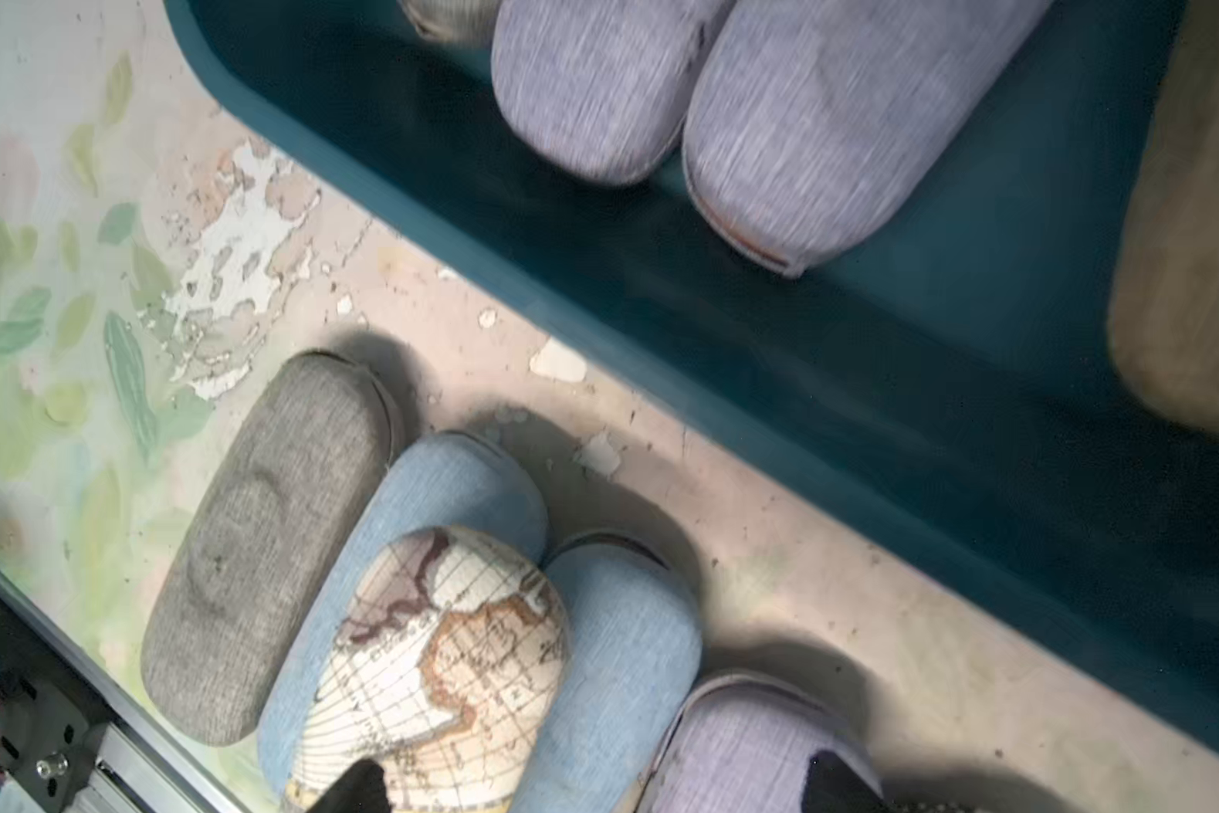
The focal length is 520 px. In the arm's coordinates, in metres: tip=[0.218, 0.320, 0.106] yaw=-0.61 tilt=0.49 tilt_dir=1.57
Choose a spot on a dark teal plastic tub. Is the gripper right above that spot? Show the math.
Dark teal plastic tub: pixel (907, 381)
Going straight down, the gripper lands at: (645, 637)
Gap right in the picture ≈ 0.072 m
Gap up in the picture ≈ 0.073 m
Picture right, in the arm's axes = (cos(yaw), sin(yaw)) = (cos(-0.61), sin(-0.61)) = (0.820, -0.573)
Picture up, in the arm's axes = (-sin(yaw), cos(yaw)) = (0.573, 0.820)
Move = gap right × picture right + gap up × picture up = 0.072 × (0.820, -0.573) + 0.073 × (0.573, 0.820) = (0.101, 0.019) m
New position = tip + move = (0.218, 0.320) + (0.101, 0.019) = (0.319, 0.339) m
Distance to move = √(0.101² + 0.019²) = 0.103 m
Lined up (within 0.02 m)? 0.103 ≥ 0.02, so no
